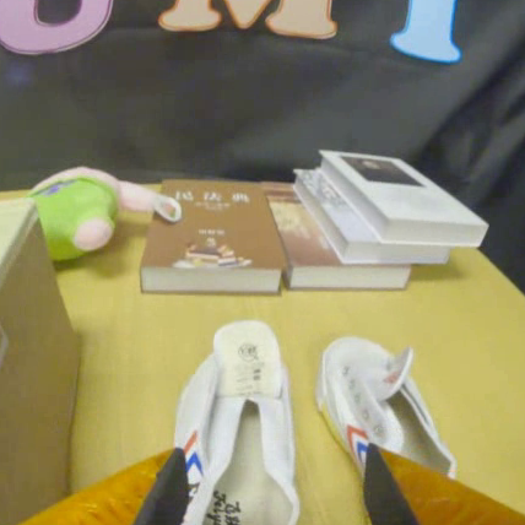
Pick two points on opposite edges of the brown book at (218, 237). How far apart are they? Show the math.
Actual span ≈ 17.6 cm
Opposite edges: (146, 237), (280, 237)
Span in the image = 280 - 146 = 134 px
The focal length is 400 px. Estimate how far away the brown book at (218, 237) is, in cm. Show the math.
Distance = focal length · actual span / span in the image = 400 · 17.6 / 134 = 52.5 cm
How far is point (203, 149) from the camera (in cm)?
81.0
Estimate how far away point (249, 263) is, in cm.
47.2
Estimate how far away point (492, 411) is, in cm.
36.9
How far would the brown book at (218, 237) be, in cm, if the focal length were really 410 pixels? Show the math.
Distance = focal length · actual span / span in the image = 410 · 17.6 / 134 = 53.9 cm
